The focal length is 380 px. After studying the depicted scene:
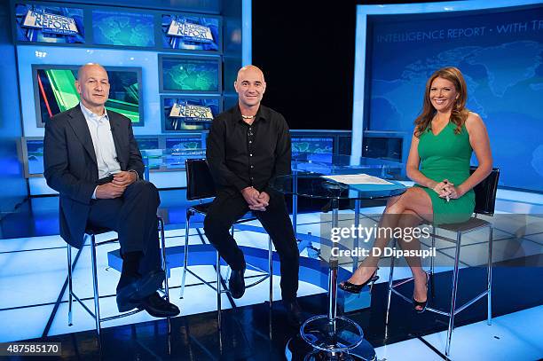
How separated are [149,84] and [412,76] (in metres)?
3.86

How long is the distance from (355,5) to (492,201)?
357 centimetres

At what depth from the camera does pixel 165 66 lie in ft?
18.1

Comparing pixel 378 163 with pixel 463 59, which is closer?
pixel 378 163

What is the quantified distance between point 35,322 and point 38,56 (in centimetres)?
418

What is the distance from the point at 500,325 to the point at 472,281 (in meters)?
0.61

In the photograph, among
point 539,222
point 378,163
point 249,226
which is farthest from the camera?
point 539,222

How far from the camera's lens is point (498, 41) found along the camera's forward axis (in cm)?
511

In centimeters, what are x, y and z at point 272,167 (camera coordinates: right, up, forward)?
(1, 8, 226)

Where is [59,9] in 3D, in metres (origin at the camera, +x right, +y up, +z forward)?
(-2.79, 2.25, 5.00)

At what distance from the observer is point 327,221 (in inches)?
167

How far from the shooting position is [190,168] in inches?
95.6

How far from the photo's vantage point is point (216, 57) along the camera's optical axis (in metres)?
5.71

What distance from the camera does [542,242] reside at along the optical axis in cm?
350

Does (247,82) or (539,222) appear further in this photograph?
(539,222)

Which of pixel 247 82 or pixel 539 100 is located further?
pixel 539 100

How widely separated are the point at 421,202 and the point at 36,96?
5137mm

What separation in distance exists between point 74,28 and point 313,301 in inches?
191

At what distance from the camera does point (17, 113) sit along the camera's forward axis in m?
4.95

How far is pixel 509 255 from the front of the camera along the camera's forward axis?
3.19 metres

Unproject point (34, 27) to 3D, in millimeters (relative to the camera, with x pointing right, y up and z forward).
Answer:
(-3069, 1985, 4918)

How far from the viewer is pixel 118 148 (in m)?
2.05

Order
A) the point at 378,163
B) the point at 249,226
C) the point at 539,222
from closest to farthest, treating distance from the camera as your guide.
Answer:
the point at 378,163
the point at 249,226
the point at 539,222
